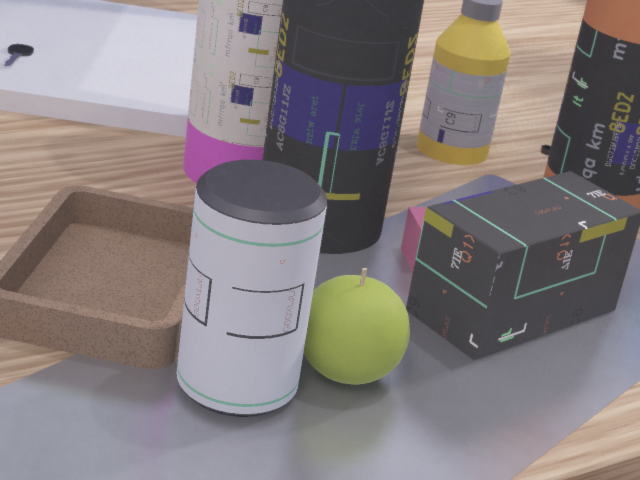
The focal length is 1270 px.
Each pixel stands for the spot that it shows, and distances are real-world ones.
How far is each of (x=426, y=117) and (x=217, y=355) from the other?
0.407 meters

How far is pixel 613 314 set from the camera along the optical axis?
0.818m

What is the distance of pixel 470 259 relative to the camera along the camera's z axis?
0.730 meters

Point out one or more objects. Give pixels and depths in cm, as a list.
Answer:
- box [521,262]: 72.9 cm
- bottle [465,86]: 96.5 cm

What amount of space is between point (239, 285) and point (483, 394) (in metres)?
0.174

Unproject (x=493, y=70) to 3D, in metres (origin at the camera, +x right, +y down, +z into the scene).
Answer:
(0.132, -0.129, 0.963)

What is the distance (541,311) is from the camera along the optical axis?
0.766 meters

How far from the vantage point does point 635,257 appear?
895mm

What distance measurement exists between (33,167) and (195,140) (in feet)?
0.377

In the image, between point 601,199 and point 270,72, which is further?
point 270,72

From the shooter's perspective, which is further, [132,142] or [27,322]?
[132,142]

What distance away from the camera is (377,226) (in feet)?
2.792

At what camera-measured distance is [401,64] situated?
79.0cm

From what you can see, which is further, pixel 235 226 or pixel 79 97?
pixel 79 97

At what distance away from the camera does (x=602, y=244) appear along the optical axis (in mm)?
775

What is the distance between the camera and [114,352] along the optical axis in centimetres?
69.1

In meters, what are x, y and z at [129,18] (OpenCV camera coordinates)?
(-0.171, -0.199, 1.137)

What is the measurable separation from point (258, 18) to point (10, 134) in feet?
0.730
